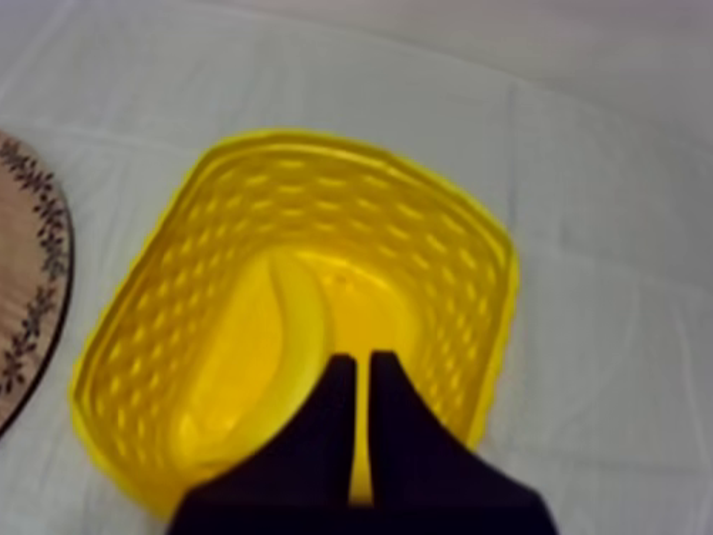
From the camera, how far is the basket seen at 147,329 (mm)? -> 270 millimeters.
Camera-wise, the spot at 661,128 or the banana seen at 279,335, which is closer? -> The banana seen at 279,335.
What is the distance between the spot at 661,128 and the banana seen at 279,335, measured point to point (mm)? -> 453 millimeters.
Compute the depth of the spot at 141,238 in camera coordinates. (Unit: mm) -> 366 millimeters.
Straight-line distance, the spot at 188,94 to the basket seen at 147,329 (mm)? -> 243 millimeters.
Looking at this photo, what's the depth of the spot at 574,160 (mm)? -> 470 millimeters.
